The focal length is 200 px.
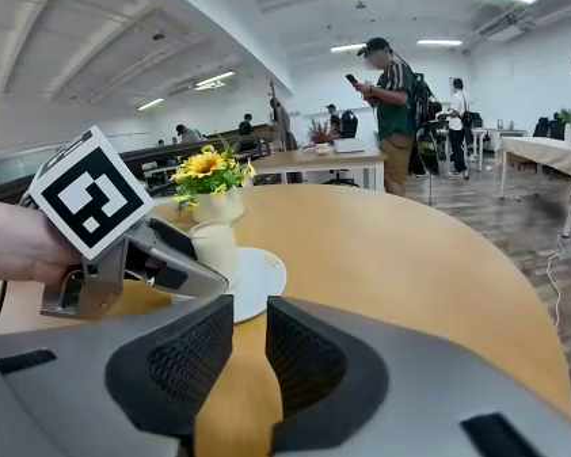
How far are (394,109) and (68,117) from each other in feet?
23.676

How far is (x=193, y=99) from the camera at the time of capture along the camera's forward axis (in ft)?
15.892

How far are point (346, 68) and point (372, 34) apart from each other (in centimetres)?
116.8

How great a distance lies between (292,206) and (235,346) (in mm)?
392

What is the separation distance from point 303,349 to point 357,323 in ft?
0.083

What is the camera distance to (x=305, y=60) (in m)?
4.713

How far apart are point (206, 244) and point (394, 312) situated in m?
0.217

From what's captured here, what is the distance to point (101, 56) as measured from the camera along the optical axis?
2.267 metres

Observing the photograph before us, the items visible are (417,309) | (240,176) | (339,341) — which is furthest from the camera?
(240,176)

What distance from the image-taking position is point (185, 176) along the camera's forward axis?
1.309ft

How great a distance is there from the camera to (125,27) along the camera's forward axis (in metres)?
1.836

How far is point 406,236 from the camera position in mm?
333

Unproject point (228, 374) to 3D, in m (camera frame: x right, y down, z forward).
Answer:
(-0.044, 0.126, 0.155)

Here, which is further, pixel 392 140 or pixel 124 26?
pixel 124 26

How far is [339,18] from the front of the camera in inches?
123.41

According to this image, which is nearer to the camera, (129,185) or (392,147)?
(129,185)

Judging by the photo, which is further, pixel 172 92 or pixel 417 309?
pixel 172 92

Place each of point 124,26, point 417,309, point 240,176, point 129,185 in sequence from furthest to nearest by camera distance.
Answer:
point 124,26 > point 240,176 > point 417,309 > point 129,185

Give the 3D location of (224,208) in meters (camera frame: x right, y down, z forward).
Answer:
(-0.137, -0.044, 0.445)

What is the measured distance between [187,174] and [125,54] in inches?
204.67

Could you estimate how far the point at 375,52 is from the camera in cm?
125.7

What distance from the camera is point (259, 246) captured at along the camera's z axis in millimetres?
358

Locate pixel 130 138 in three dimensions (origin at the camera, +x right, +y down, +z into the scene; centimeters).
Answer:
(-461.8, -262.0, 472.2)
